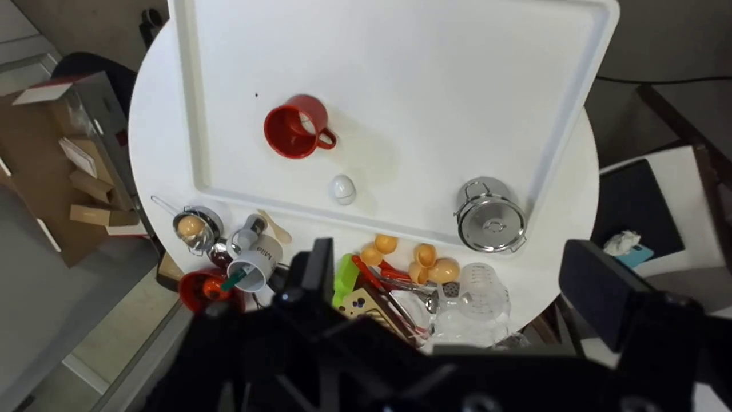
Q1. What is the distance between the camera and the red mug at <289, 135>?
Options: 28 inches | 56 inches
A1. 28 inches

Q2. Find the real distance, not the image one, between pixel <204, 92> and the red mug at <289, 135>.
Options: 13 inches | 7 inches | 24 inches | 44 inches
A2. 7 inches

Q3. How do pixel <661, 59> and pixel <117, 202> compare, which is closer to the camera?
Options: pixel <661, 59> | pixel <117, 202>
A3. pixel <117, 202>

